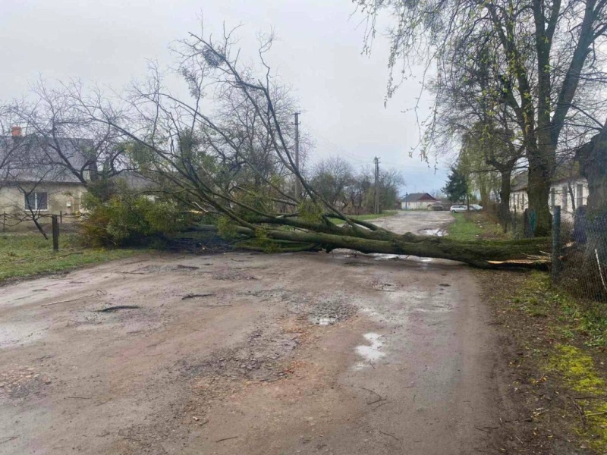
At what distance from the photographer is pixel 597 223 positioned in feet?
22.7

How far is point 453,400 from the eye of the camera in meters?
3.88

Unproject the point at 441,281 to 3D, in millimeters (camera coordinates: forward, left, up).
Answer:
(9922, -2948, -1155)

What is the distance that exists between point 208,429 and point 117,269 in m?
8.63

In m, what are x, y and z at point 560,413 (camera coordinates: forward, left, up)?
(3.61, -1.99, -1.44)

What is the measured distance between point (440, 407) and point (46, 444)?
116 inches

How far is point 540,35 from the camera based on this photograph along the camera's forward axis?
6809 millimetres

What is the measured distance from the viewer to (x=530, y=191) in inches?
591

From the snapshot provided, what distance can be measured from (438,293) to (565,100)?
5.20m

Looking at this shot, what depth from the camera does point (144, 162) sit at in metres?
13.7

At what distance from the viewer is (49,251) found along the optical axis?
48.3 feet

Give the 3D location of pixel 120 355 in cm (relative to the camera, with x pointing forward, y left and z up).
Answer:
(509, 200, -140)

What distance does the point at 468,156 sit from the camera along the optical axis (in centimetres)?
1689

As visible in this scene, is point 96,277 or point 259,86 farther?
point 259,86

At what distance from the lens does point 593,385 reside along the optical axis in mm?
4098

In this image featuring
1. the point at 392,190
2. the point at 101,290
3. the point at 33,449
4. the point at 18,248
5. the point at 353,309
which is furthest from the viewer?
the point at 392,190

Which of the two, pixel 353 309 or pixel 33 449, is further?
pixel 353 309

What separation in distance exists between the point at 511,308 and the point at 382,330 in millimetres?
2434

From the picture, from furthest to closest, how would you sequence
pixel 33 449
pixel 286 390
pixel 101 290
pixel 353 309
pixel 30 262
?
pixel 30 262 > pixel 101 290 > pixel 353 309 > pixel 286 390 > pixel 33 449

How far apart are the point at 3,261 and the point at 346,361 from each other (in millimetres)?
11387

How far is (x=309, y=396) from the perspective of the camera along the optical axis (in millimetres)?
4008

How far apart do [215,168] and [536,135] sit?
359 inches

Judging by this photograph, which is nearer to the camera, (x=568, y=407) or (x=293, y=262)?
(x=568, y=407)
